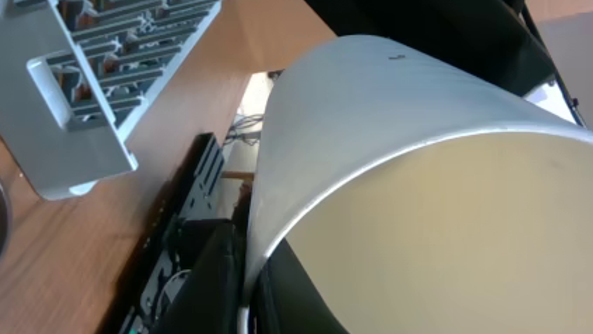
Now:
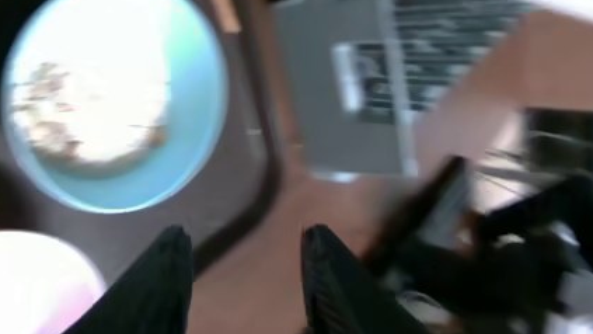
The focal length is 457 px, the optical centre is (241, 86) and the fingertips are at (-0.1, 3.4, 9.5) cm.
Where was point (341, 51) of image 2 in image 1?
[34, 67]
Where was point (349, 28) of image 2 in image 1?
[36, 44]
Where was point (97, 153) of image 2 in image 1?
out of view
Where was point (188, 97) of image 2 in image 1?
out of view
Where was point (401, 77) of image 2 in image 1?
[96, 82]
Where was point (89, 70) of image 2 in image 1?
out of view
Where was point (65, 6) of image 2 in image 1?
out of view
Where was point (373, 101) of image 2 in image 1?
[77, 110]
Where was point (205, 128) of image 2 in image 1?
out of view
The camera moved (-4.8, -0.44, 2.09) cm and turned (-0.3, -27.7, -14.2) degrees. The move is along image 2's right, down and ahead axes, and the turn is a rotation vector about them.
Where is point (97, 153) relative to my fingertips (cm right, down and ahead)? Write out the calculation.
Same point in image 1: out of view, so can't triangulate
Depth ~ 25.4 cm
Right of the camera = (x - centre x) * depth / focal length = (97 - 241) * 25.4 / 457 = -8.0 cm
Down from the camera = (y - centre y) * depth / focal length = (153 - 86) * 25.4 / 457 = 3.7 cm
From the fingertips = (right, down, depth) - fingertips = (-8.0, 3.7, 25.4) - (-0.1, 3.4, 9.5) = (-7.9, 0.3, 15.9) cm
Is that point where the fingertips would close? no
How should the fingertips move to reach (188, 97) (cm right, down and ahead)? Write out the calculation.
Same point in image 1: out of view, so can't triangulate
Depth ~ 27.9 cm
Right of the camera = (x - centre x) * depth / focal length = (188 - 241) * 27.9 / 457 = -3.2 cm
Down from the camera = (y - centre y) * depth / focal length = (97 - 86) * 27.9 / 457 = 0.7 cm
From the fingertips = (right, down, depth) - fingertips = (-3.2, 0.7, 27.9) - (-0.1, 3.4, 9.5) = (-3.1, -2.7, 18.4) cm
Is that point where the fingertips would close? no
